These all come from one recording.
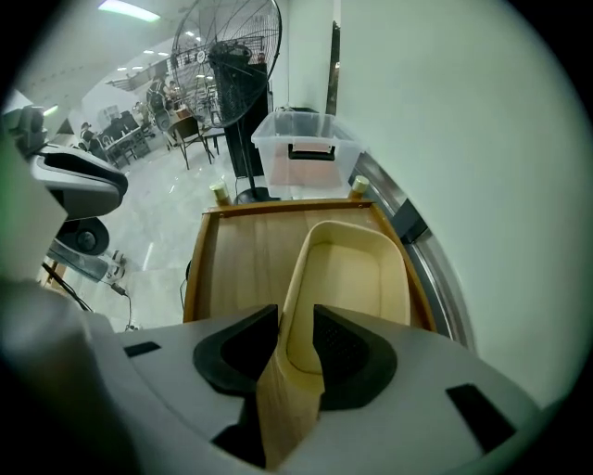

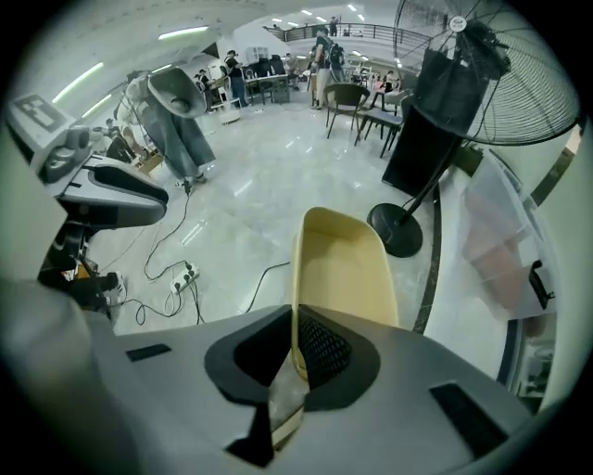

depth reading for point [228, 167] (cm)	133.5
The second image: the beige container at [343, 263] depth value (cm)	15.7
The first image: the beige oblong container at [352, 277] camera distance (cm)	14.6
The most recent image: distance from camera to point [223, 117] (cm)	220.9
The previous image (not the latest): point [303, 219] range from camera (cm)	21.1
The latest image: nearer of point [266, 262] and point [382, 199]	point [266, 262]
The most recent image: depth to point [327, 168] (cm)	117.6
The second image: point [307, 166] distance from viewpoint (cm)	120.9
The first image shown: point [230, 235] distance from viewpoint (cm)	18.8
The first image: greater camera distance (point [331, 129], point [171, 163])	point [171, 163]
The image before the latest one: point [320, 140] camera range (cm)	41.8
